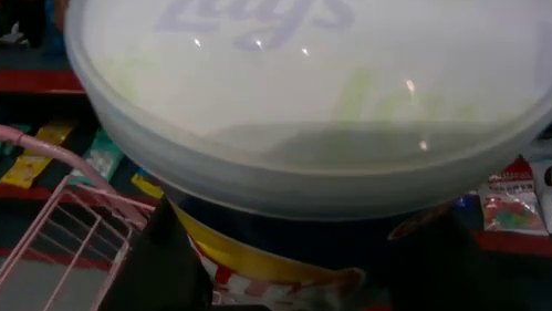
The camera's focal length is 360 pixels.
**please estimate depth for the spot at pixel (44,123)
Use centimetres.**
Relative to the camera, the spot at pixel (44,123) sits at a depth of 113.5 centimetres.

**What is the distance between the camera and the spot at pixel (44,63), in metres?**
Relative to the camera, the spot at pixel (44,63) sits at a depth of 0.684 metres.

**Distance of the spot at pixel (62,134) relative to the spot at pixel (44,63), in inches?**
Measured in 3D, the distance from the spot at pixel (44,63) to the spot at pixel (62,134) is 19.0 inches.

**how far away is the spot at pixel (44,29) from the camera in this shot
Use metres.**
The z-distance from the camera to the spot at pixel (44,29) is 0.735 metres.

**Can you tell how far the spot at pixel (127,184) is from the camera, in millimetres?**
Measured from the camera, the spot at pixel (127,184) is 962 millimetres away.

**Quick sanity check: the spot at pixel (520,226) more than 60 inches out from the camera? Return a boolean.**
False

